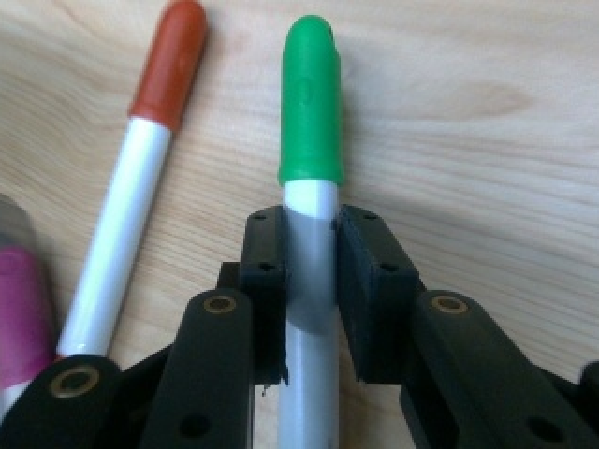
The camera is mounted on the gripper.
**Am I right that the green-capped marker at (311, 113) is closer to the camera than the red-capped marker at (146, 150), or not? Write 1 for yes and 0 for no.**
1

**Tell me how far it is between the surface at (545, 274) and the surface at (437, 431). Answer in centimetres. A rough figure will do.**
~7 cm

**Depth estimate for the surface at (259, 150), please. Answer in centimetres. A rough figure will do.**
It's roughly 14 cm from the lens.

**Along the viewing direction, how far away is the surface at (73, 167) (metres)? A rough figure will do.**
0.15 m, roughly.

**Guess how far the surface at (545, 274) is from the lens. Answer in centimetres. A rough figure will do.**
Estimated at 11 cm.

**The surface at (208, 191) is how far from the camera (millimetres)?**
Its depth is about 139 mm.

